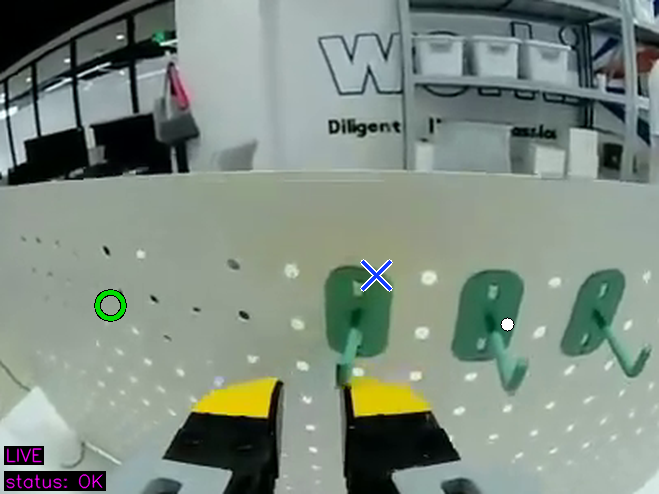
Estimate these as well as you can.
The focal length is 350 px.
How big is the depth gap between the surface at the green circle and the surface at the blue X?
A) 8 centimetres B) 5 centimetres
B
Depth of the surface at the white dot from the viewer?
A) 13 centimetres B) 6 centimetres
A
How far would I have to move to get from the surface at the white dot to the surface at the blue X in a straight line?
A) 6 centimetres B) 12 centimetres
A
